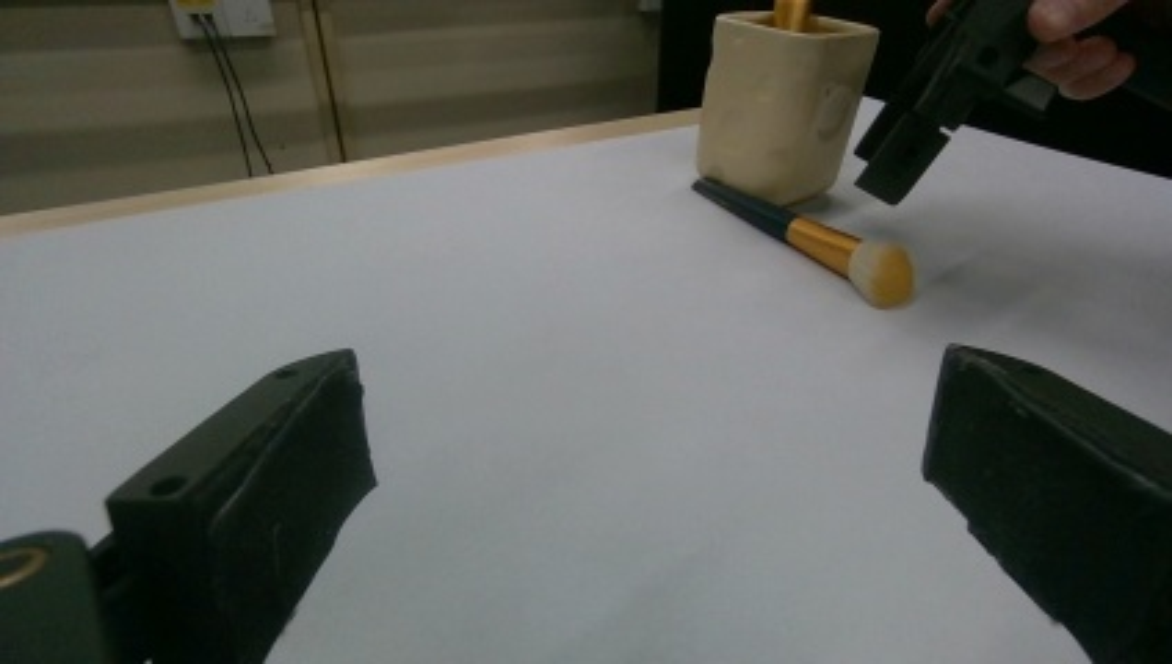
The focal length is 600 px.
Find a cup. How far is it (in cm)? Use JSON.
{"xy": [786, 76], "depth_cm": 34.6}
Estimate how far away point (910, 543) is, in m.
0.19
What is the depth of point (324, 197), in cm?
38.6
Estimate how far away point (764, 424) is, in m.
0.23
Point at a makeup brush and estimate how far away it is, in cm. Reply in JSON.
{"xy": [872, 264], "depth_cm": 30.4}
